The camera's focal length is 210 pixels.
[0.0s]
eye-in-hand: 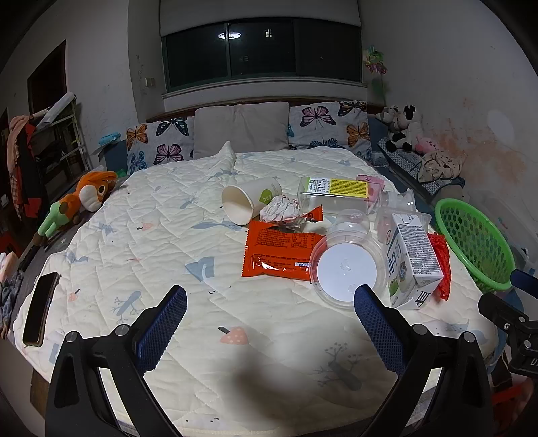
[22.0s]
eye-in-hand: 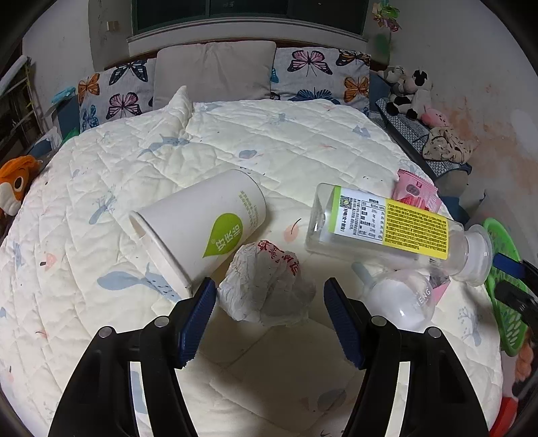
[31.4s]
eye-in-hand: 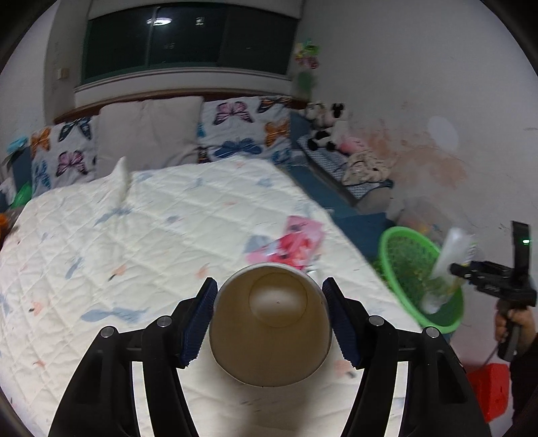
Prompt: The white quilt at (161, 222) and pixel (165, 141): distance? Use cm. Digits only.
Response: 77.1

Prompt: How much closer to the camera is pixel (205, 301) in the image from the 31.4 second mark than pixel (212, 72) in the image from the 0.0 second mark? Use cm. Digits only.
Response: 149.2

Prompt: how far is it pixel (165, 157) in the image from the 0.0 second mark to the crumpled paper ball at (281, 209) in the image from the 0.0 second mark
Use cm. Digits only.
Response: 112.8

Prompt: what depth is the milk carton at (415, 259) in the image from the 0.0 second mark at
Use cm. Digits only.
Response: 16.8

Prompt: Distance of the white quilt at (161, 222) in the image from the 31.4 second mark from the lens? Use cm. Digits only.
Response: 31.3

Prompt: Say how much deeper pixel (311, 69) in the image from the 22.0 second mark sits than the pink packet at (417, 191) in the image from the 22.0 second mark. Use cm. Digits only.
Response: 57.2

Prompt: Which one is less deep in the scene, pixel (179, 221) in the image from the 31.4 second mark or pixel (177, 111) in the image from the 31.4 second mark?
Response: pixel (179, 221) in the image from the 31.4 second mark

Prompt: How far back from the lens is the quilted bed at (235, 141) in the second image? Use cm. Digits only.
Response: 26.3

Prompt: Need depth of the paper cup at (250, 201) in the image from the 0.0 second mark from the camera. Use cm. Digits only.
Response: 28.8

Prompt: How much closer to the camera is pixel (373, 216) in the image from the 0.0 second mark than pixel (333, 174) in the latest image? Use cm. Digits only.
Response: 79.0

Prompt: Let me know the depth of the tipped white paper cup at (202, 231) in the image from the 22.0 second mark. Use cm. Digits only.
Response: 10.8

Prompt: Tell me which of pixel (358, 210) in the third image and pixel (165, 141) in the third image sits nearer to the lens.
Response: pixel (165, 141) in the third image

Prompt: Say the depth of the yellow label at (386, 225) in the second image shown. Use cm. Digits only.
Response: 12.0

